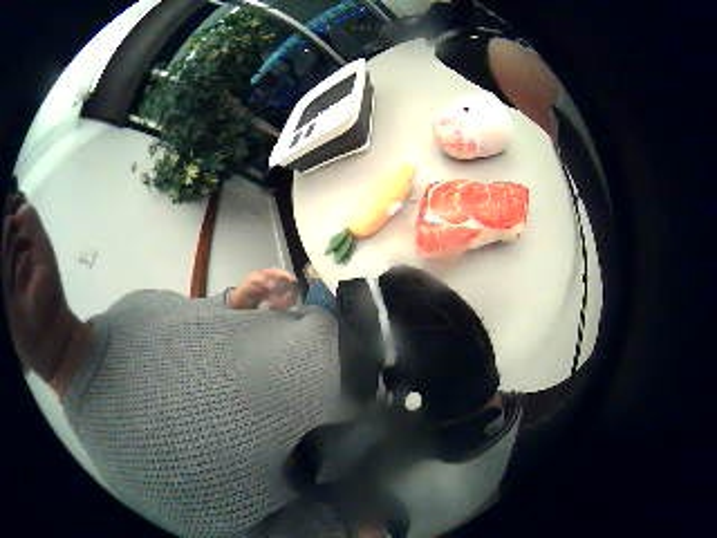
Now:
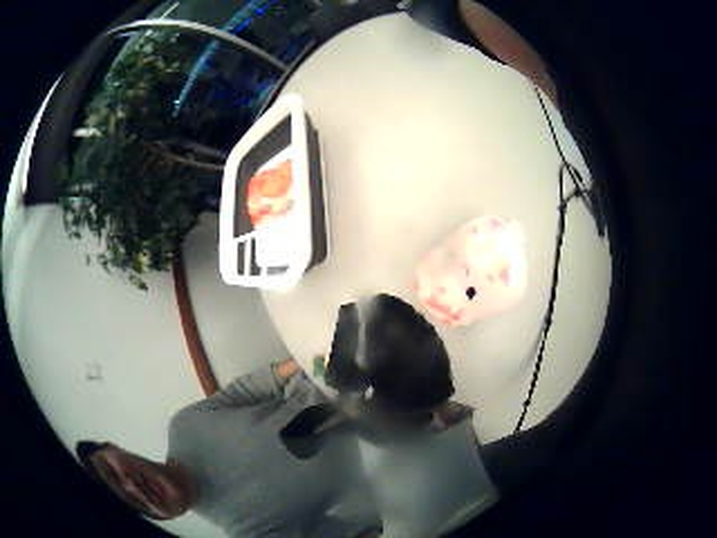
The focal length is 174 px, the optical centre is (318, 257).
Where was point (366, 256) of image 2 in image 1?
[400, 142]
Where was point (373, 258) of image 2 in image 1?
[405, 142]
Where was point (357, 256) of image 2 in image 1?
[393, 143]
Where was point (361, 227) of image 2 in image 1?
[398, 127]
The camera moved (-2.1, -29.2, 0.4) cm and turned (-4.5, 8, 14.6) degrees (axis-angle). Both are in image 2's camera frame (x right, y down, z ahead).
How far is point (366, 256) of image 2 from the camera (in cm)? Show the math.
In image 1: (400, 142)
Lens distortion: too large to triangulate
Depth by eye ≈ 28.8 cm
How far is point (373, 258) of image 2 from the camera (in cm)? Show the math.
In image 1: (405, 142)
Lens distortion: too large to triangulate
Depth by eye ≈ 28.1 cm
